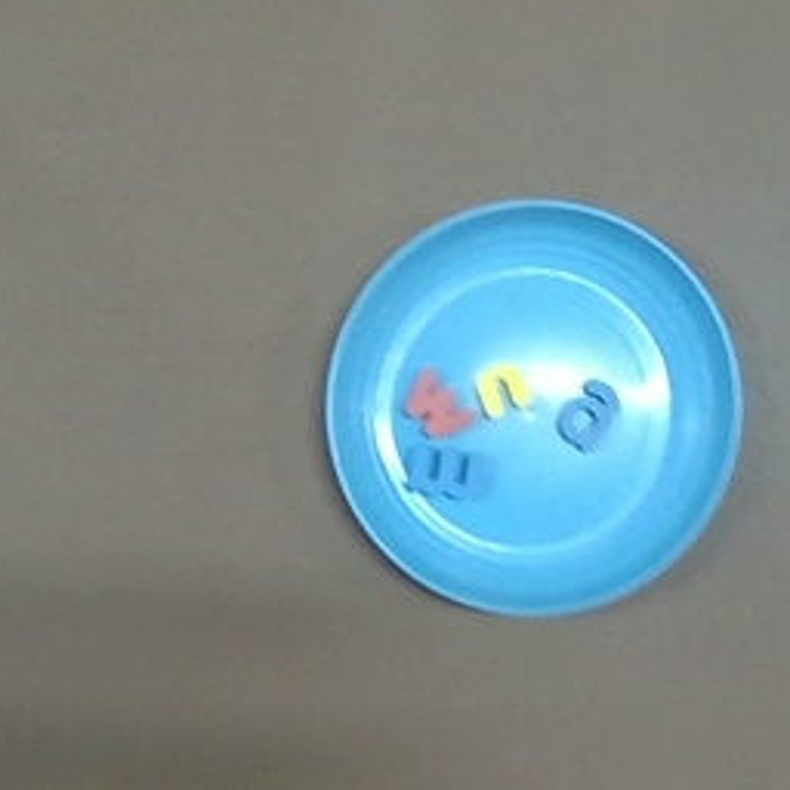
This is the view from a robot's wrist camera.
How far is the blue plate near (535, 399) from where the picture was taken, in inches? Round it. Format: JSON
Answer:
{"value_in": 23}
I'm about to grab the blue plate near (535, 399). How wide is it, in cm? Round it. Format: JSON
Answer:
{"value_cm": 20}
